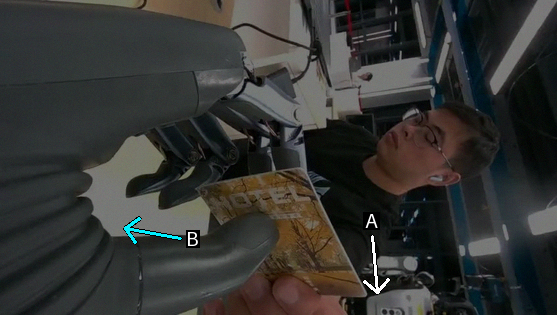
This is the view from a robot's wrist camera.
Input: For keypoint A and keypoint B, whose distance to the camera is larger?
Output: Keypoint A
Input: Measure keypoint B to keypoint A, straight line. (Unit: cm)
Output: 175.8 centimetres
